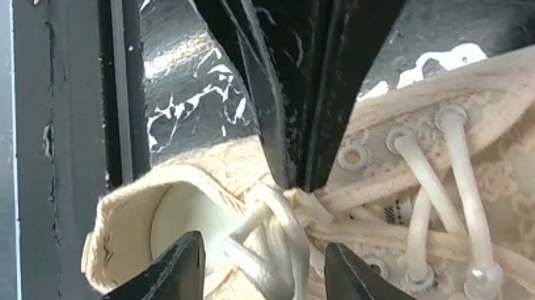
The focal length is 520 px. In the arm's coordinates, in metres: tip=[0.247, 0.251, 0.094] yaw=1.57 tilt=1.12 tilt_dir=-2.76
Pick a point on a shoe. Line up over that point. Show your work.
Shoe: pixel (505, 187)
Where the gripper would land: (258, 254)
Gap right in the picture: about 0.056 m
Gap up in the picture: about 0.019 m
Picture right, in the arm's axes = (cos(yaw), sin(yaw)) = (cos(1.57), sin(1.57)) = (0.001, 1.000)
Picture up, in the arm's axes = (-sin(yaw), cos(yaw)) = (-1.000, 0.001)
Move = gap right * picture right + gap up * picture up = 0.056 * (0.001, 1.000) + 0.019 * (-1.000, 0.001) = (-0.019, 0.056) m
New position = tip + move = (0.247, 0.251) + (-0.019, 0.056) = (0.228, 0.307) m
Length of the move = sqrt((-0.019)^2 + 0.056^2) = 0.059 m
Lined up before moving (within 0.02 m)? 0.059 >= 0.02, so no
